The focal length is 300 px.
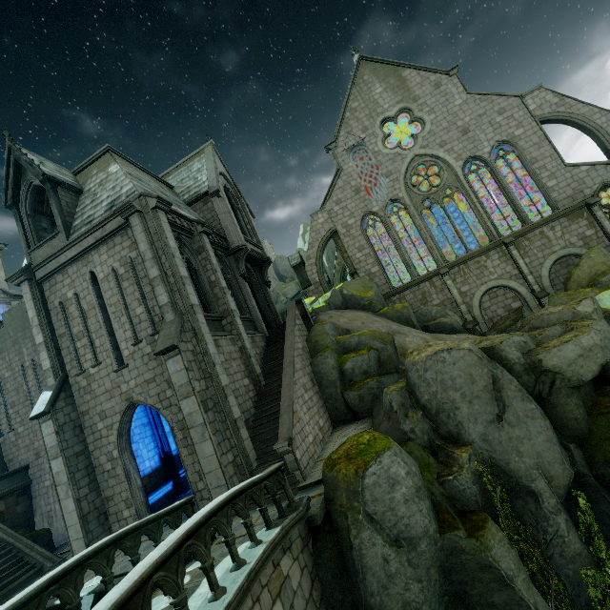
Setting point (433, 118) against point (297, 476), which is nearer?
point (297, 476)

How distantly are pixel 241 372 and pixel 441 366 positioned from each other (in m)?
8.56

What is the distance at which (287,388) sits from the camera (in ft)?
40.3

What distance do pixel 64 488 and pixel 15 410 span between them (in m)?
11.2

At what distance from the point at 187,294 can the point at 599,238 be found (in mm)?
27136

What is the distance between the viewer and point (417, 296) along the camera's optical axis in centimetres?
2425

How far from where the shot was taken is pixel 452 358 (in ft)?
32.0

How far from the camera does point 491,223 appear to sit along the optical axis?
76.3 ft

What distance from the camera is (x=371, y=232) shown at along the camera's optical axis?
37.6m

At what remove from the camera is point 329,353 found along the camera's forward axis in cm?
1595

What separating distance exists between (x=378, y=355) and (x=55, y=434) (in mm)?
14476

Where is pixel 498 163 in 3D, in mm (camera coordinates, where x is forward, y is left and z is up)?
(28516, -18134, 13233)

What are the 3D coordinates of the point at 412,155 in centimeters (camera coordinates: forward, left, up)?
(2522, -887, 1233)

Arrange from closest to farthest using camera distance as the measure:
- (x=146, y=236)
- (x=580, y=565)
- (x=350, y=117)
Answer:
(x=580, y=565), (x=146, y=236), (x=350, y=117)

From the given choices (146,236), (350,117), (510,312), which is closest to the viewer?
(146,236)

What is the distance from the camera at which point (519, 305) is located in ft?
73.7

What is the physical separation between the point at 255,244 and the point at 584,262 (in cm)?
2211

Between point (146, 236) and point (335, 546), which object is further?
point (146, 236)

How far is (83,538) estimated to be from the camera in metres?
11.6

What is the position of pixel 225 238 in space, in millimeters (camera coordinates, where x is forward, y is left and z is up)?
(19234, 5019, 4177)

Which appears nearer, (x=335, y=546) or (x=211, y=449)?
(x=335, y=546)

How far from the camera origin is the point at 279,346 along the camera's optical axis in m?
16.8

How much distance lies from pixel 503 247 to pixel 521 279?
107 inches
